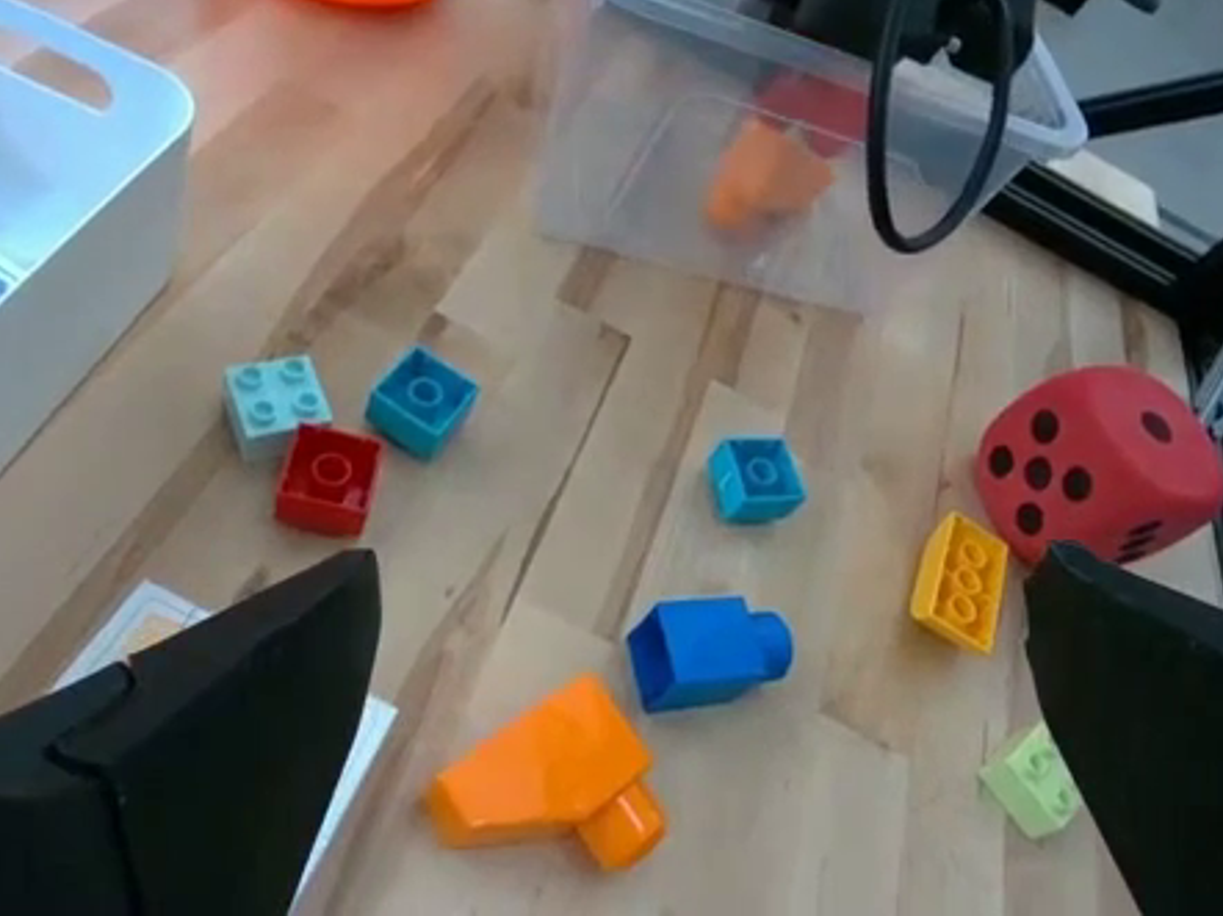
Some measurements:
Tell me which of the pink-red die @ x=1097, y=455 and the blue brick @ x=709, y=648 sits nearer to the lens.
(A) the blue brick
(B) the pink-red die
A

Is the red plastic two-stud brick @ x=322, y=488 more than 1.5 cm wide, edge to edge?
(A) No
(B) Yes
B

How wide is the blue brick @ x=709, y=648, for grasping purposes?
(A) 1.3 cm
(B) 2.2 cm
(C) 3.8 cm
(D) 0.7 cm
C

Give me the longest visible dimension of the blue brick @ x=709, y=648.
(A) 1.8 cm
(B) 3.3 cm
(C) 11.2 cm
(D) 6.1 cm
D

